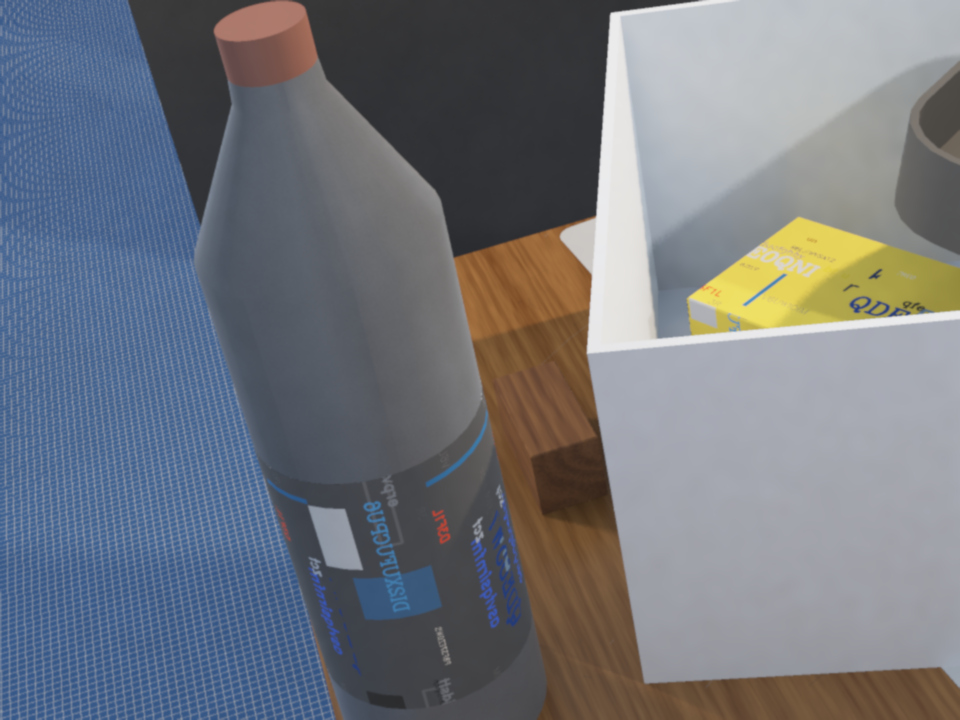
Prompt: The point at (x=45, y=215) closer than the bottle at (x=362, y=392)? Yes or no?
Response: No

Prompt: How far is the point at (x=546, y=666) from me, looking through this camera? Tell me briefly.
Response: Roughly 69.2 centimetres.

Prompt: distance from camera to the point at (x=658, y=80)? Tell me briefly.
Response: The depth is 83.5 centimetres.

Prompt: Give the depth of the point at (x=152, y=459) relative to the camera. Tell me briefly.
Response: 218.3 centimetres or so.

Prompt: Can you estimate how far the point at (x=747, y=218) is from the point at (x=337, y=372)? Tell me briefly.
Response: ~39.8 centimetres

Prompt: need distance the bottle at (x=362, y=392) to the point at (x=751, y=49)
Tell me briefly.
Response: My estimate is 36.9 centimetres.

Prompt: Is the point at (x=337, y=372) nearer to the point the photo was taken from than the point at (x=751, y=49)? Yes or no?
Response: Yes

